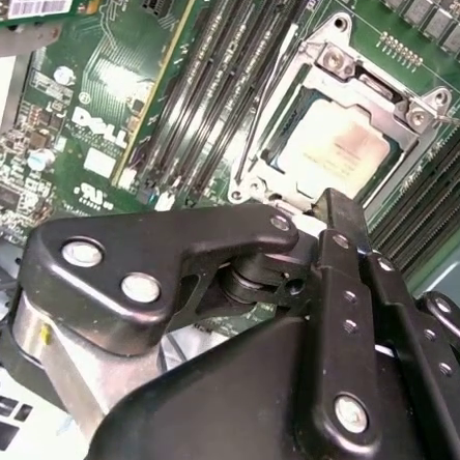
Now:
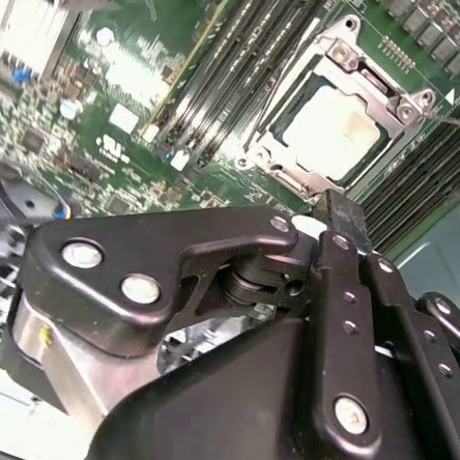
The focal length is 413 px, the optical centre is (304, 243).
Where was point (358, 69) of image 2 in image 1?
[356, 76]
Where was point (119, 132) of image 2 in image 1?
[97, 177]
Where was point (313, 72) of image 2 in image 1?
[303, 85]
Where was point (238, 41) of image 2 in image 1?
[212, 62]
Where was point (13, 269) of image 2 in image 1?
hidden
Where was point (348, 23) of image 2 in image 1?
[337, 23]
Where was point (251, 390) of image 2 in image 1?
on the gripper
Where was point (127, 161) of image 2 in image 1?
[111, 207]
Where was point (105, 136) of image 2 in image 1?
[82, 184]
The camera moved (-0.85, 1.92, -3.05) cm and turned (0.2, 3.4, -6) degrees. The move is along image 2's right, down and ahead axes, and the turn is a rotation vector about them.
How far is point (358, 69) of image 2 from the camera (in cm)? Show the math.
Same point in image 1: (356, 76)
Lens distortion: small
Corrected for the turn = (356, 76) rotated by (-0.2, -3.4, 6) degrees = (348, 84)
Parallax in y = 84 - 69 = 15 px
Pixels from centre = 84 - 243 = -159 px
Depth = (focal length * move down - pixels from centre * move ahead) / parallax = (413 * 1.92 - (-159) * (-3.05)) / 15 = (792.96 - 484.95) / 15 = 308.01 / 15 = 20.5 cm
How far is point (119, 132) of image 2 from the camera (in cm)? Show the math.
Same point in image 1: (97, 177)
Lens distortion: small
Corrected for the turn = (97, 177) rotated by (-0.2, -3.4, 6) degrees = (74, 153)
Parallax in x = 74 - 119 = -45 px
Pixels from centre = 74 - 304 = -230 px
Depth = (focal length * move right - pixels from centre * move ahead) / parallax = (413 * (-0.85) - (-230) * (-3.05)) / (-45) = (-351.05 - 701.5) / (-45) = -1052.55 / (-45) = 23.4 cm
